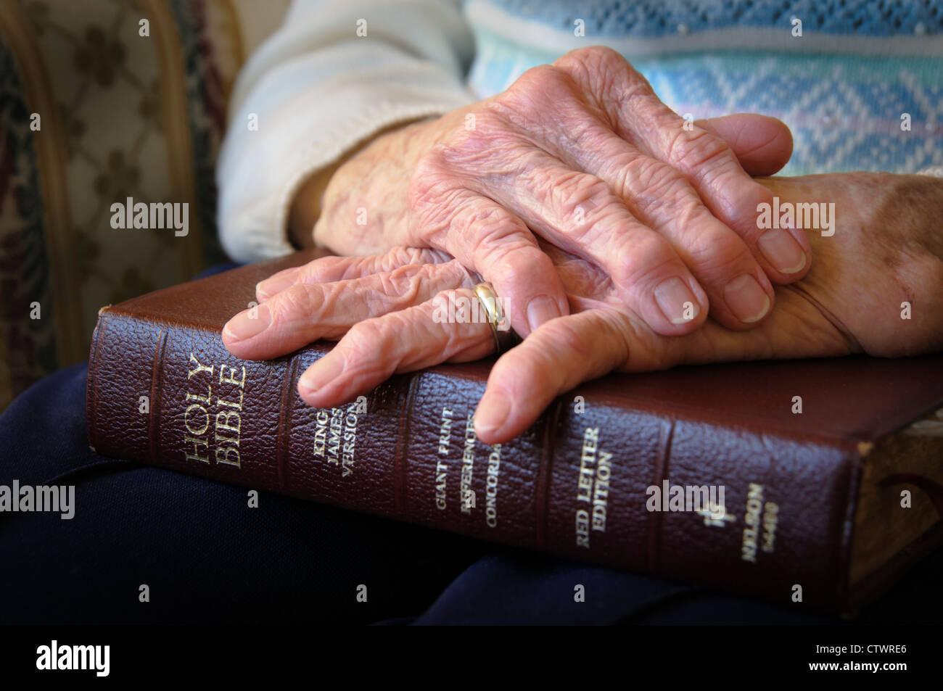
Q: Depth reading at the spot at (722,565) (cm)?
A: 33.1 centimetres
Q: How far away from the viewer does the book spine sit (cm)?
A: 35.3 centimetres
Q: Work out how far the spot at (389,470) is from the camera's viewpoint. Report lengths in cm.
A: 36.3 centimetres
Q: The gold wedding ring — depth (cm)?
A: 37.3 centimetres
